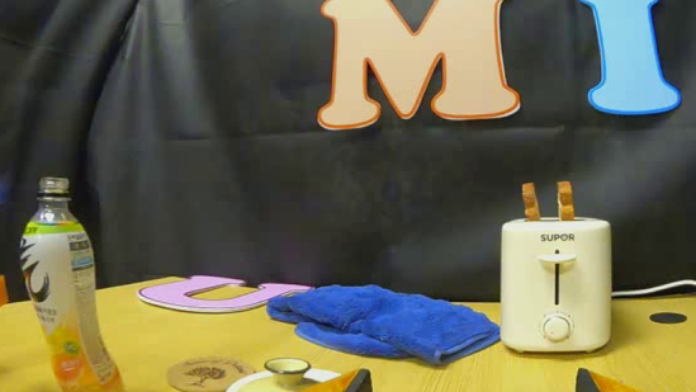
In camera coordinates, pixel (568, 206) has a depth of 0.477 m.
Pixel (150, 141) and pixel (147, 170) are 0.089 m apart.
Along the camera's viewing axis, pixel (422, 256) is 0.771 m out.
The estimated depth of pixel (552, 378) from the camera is 0.346 m.
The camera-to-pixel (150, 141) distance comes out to 1.058 m.
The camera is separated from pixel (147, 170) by 1.055 m.
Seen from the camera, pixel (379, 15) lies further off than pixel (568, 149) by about 0.123 m.
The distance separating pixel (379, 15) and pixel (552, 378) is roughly 0.758 m.
